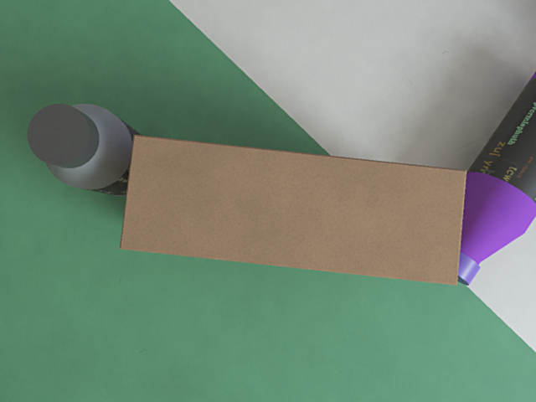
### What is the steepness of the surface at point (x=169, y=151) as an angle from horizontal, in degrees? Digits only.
0

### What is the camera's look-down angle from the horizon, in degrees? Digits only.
87

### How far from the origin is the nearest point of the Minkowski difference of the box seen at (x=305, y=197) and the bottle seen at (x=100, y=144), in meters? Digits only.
0.012

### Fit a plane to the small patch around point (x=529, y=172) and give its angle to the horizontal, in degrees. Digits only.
4

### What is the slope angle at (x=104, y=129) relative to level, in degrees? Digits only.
62

